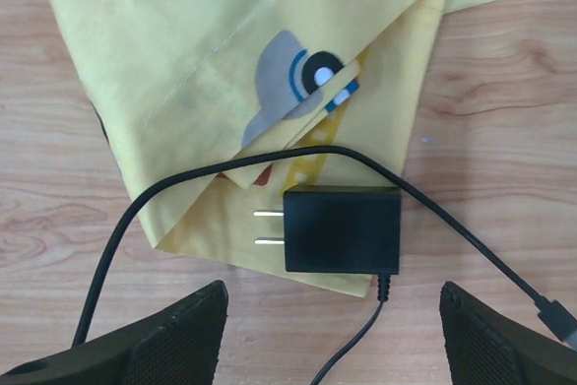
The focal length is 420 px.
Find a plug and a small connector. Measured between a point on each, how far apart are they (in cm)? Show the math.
Plug: at (340, 240), depth ≈ 17.9 cm
Small connector: at (557, 319), depth ≈ 17.4 cm
Difference in the image plane ≈ 9.6 cm
Depth difference = 17.9 - 17.4 = 0.5 cm
Distance = sqrt(difference in the image plane^2 + depth difference^2) = sqrt(9.6^2 + 0.5^2) = 9.6 cm
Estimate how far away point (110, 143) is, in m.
0.15
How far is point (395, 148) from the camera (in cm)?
18.8
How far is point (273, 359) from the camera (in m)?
0.22
